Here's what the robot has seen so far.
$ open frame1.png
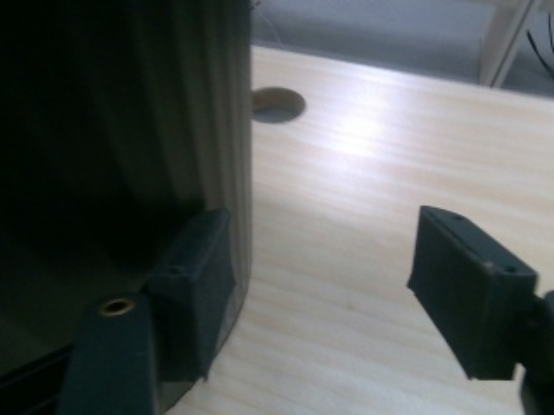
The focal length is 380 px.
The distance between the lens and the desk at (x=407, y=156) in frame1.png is 0.254 m.
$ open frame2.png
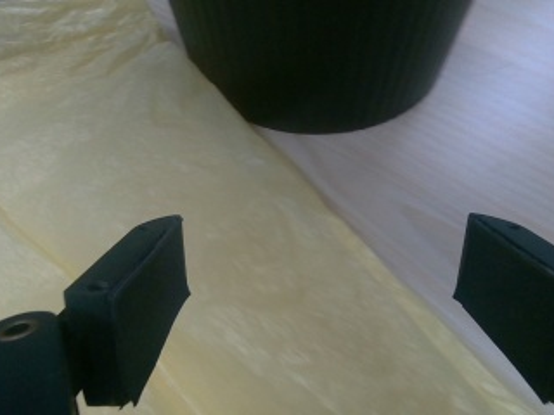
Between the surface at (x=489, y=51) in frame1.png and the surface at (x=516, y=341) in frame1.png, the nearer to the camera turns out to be the surface at (x=516, y=341) in frame1.png.
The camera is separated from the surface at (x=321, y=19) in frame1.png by 1.884 m.
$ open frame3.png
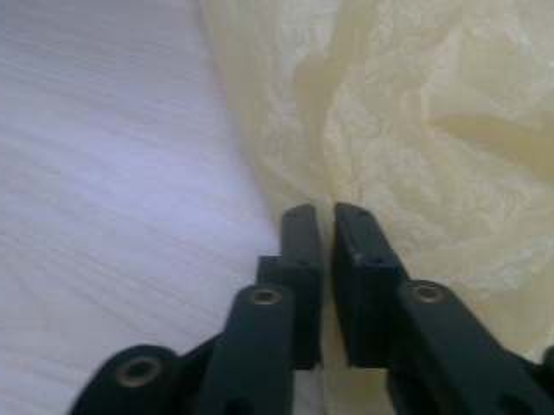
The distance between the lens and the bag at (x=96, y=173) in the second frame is 0.237 m.
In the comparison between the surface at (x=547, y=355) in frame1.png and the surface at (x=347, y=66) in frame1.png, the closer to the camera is the surface at (x=547, y=355) in frame1.png.
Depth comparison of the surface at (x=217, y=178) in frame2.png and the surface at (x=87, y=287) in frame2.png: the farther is the surface at (x=217, y=178) in frame2.png.
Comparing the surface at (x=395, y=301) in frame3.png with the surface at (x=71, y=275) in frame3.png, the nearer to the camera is the surface at (x=395, y=301) in frame3.png.
